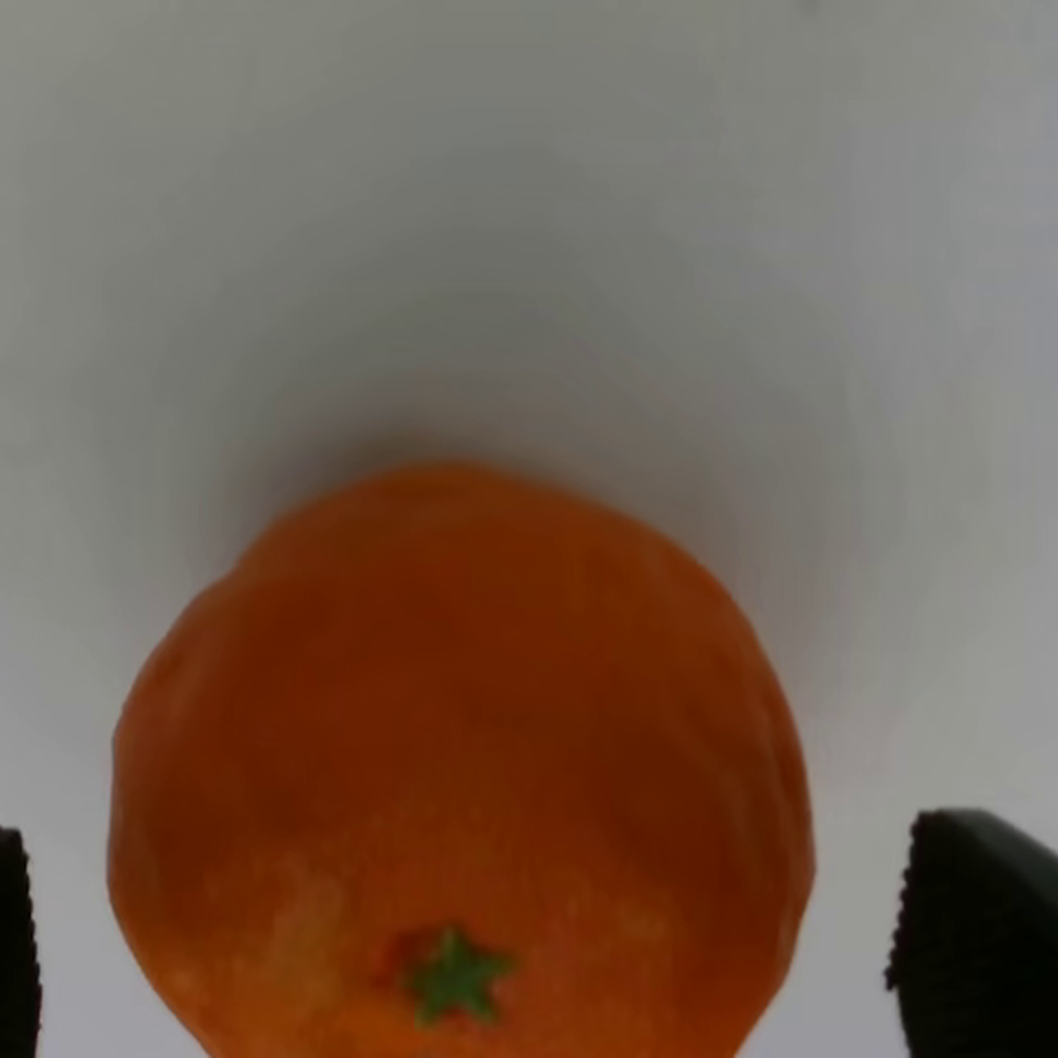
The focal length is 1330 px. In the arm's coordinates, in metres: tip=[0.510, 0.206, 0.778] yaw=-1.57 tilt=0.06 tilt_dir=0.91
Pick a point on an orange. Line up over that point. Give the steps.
Orange: at (459, 750)
Where the gripper would land: (459, 865)
Error right in the image ≈ 0.000 m
Error up in the image ≈ 0.009 m
Image right, in the arm's axes = (cos(yaw), sin(yaw)) = (cos(-1.57), sin(-1.57)) = (0.001, -1.000)
Image up, in the arm's axes = (-sin(yaw), cos(yaw)) = (1.000, 0.001)
Move = error right · image right + error up · image up = 0.000 · (0.001, -1.000) + 0.009 · (1.000, 0.001) = (0.009, 0.000) m
New position = tip + move = (0.510, 0.206) + (0.009, 0.000) = (0.519, 0.206) m
Distance to move = √(0.009² + 0.000²) = 0.009 m
Already lined up (within 0.02 m)? 0.009 < 0.02, so yes
